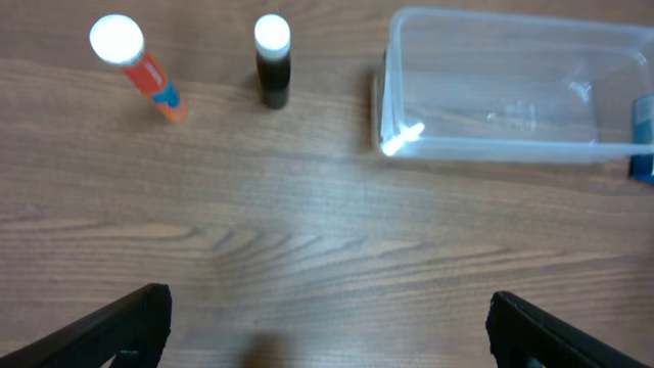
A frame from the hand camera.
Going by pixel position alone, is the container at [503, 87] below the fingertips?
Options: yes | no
no

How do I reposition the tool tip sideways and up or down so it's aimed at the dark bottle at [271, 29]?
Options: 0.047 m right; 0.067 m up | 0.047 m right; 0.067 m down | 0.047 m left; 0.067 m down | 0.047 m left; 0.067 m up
0.047 m left; 0.067 m up

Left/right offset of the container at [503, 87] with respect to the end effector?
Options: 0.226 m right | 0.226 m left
0.226 m right

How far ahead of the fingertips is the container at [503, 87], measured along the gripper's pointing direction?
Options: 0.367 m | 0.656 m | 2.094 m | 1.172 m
0.367 m

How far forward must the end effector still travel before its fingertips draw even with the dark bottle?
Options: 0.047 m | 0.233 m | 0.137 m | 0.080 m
0.233 m

